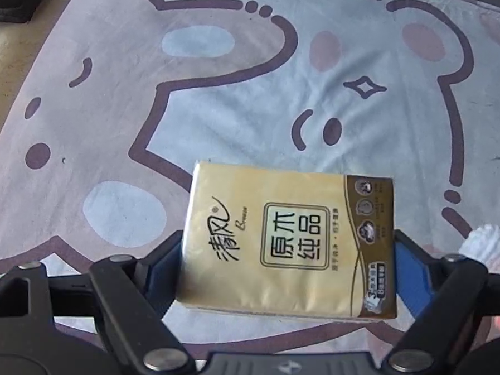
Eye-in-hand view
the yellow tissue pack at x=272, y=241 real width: 4.7 cm.
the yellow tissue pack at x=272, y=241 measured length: 6.7 cm.
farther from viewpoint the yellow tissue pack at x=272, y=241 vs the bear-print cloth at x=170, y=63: The bear-print cloth.
